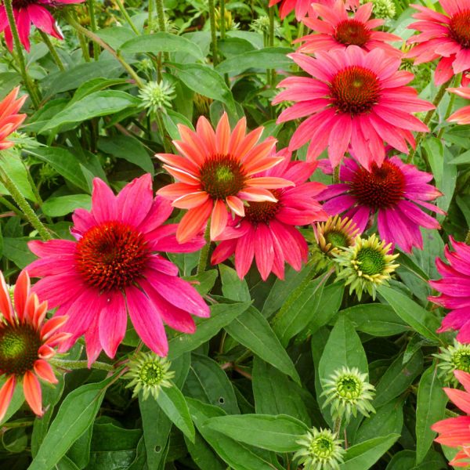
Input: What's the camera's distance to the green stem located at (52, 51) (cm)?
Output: 67.3cm.
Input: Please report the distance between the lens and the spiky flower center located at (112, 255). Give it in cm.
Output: 42.9cm.
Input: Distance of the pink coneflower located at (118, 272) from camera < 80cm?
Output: Yes.
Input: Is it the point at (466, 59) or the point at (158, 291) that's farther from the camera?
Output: The point at (466, 59).
